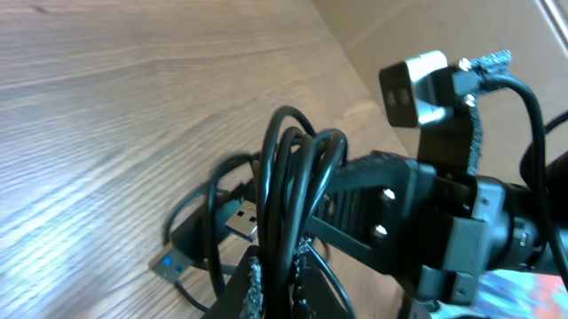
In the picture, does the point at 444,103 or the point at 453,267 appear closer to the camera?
the point at 453,267

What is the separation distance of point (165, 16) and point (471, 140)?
0.461 meters

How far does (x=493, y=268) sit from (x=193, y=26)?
50.9 centimetres

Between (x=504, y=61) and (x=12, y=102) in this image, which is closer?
(x=504, y=61)

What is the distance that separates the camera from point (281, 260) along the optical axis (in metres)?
0.081

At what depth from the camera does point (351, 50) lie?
88.2cm

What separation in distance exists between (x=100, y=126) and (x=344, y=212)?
0.953 feet

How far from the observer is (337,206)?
6.41 inches

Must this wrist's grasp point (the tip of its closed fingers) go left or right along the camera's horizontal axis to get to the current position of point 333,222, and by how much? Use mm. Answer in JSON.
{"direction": "right", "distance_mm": 28}

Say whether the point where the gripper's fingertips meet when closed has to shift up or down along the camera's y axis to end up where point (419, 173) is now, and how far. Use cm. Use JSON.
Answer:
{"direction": "up", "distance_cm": 2.7}

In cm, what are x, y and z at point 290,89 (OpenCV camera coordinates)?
(1.2, -14.9, 60.6)

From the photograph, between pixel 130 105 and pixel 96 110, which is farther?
pixel 130 105

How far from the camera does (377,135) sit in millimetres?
810

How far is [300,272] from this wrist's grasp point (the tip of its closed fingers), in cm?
2.3

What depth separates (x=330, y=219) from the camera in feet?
0.536

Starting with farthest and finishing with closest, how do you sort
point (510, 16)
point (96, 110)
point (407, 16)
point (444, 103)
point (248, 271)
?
point (407, 16)
point (510, 16)
point (96, 110)
point (444, 103)
point (248, 271)

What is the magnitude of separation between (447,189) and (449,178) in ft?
0.038

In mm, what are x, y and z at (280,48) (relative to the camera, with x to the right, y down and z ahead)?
(-9, -250, 643)

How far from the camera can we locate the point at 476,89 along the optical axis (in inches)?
6.20

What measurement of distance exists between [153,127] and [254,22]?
1.216ft

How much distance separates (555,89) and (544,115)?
2.57 inches

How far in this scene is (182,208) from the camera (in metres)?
0.342

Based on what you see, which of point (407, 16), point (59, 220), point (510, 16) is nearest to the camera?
point (59, 220)

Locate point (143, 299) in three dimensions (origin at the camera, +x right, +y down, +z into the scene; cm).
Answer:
(-13.8, 13.6, 27.9)

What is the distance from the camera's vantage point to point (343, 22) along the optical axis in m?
0.859

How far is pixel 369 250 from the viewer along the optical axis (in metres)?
0.160

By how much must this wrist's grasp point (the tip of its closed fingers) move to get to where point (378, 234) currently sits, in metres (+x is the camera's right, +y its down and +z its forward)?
(0.053, 0.007, 0.064)
